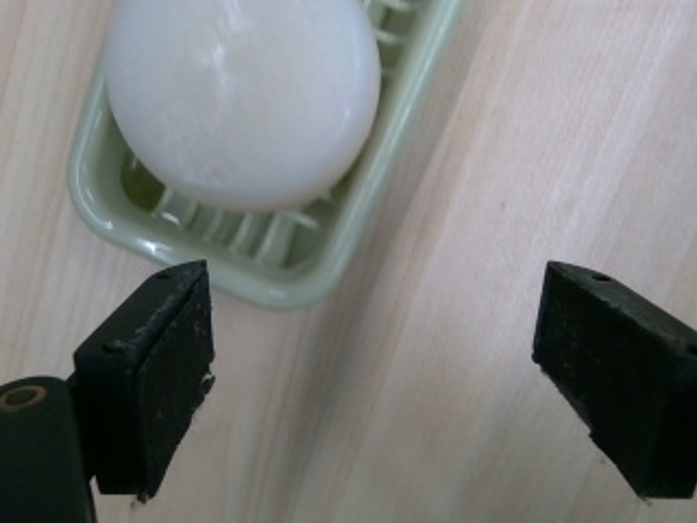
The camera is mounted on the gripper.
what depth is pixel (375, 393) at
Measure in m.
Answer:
0.173 m
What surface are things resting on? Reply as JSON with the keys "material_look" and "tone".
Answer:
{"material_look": "wood grain", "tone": "light"}
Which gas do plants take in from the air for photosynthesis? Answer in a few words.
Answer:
Carbon dioxide
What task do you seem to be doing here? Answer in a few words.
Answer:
Handling an item in a small tray
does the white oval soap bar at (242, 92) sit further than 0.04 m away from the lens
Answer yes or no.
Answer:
yes
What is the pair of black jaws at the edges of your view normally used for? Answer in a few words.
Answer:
Gripping and holding objects
